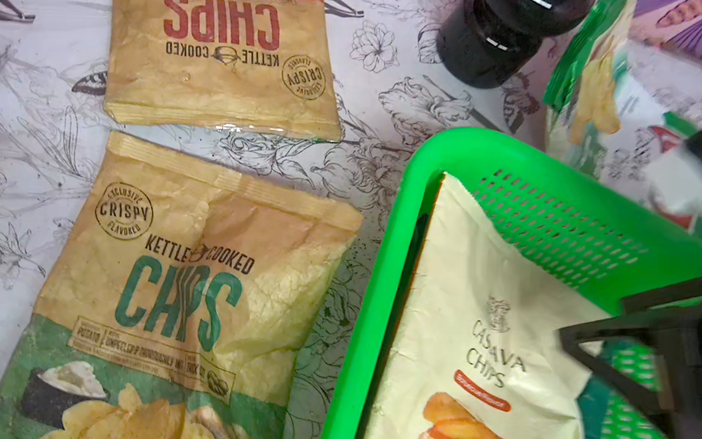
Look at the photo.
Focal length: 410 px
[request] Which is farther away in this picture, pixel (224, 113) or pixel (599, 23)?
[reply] pixel (599, 23)
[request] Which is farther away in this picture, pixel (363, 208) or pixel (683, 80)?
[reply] pixel (683, 80)
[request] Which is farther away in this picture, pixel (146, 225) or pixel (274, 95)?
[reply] pixel (274, 95)
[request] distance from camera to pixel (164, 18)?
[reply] about 353 mm
